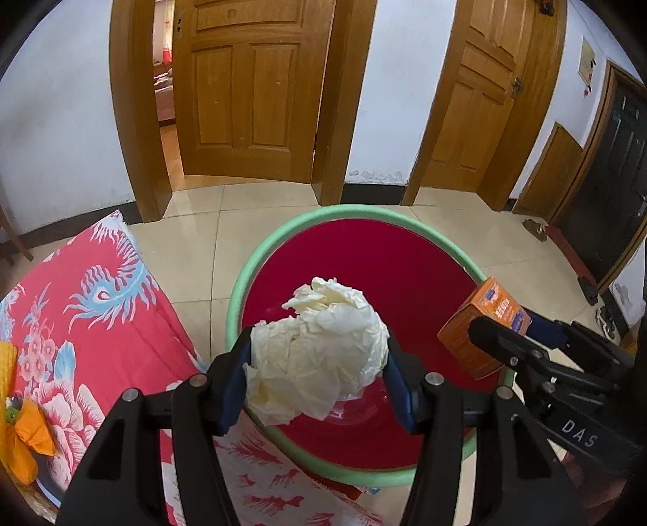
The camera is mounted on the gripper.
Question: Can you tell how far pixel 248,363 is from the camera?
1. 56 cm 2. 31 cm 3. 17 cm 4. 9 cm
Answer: 4

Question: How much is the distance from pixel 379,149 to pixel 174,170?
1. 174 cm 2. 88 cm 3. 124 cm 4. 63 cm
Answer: 3

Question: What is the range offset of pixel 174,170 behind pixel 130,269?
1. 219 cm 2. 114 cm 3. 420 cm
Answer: 2

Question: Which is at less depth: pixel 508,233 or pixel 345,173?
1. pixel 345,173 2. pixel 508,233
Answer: 1

